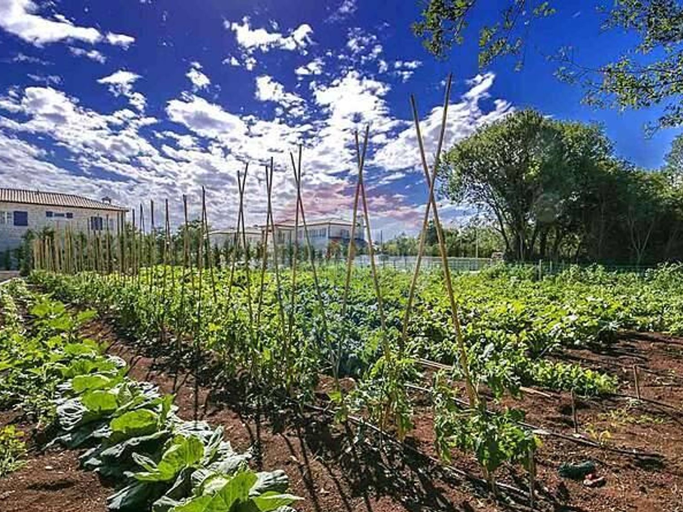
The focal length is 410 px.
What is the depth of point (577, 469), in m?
2.164
